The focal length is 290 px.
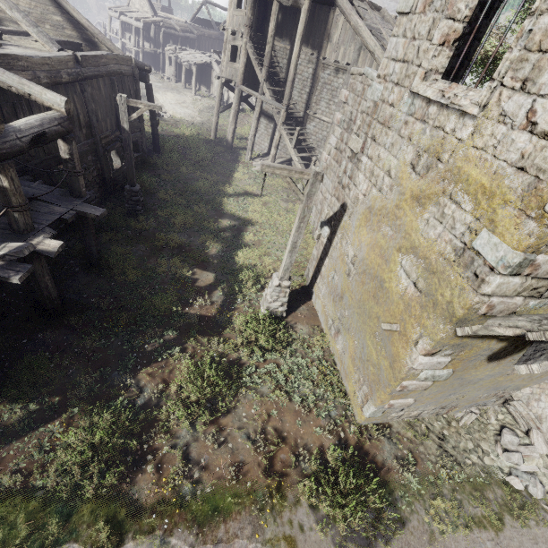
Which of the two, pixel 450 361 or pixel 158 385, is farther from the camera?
pixel 158 385

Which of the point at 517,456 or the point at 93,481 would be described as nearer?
the point at 93,481

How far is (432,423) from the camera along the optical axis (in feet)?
25.1

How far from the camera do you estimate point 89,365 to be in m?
7.67

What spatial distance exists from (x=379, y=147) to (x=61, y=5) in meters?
16.7

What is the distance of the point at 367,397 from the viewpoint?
7.00 metres

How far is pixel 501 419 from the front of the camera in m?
7.91

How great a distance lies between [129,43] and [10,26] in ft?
96.4

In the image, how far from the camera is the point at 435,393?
6716 millimetres

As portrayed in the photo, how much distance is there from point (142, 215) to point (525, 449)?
1575 cm

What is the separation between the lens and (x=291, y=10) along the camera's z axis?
1809cm

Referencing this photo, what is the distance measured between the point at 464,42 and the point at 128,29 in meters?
50.8

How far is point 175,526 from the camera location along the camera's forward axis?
5.33 metres

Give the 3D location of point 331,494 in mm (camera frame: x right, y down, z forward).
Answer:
(1237, 4718, 6102)

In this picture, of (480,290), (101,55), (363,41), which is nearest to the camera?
(480,290)

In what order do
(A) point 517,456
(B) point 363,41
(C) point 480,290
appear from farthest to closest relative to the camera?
(B) point 363,41, (A) point 517,456, (C) point 480,290

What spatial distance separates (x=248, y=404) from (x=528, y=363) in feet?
19.4

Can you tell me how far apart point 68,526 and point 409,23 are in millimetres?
12069

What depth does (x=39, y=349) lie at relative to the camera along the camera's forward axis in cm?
776

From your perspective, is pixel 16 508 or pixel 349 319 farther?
pixel 349 319

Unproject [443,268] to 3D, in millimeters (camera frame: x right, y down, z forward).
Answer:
(2991, -102, 5027)

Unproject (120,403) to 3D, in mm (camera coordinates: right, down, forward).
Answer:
(-3788, 3195, 7090)

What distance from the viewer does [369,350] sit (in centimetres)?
704
